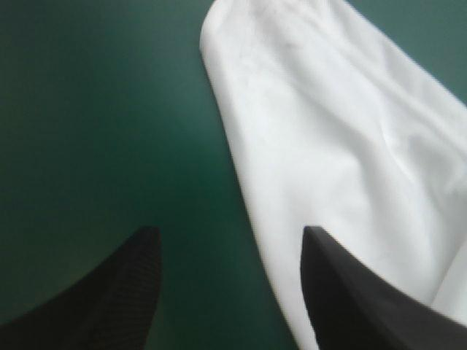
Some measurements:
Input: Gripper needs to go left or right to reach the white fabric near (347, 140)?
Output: right
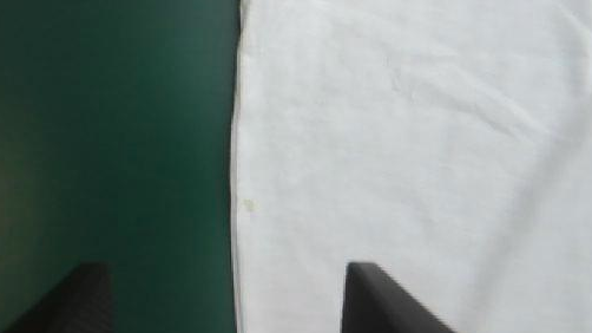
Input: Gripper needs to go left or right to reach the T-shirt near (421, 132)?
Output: right
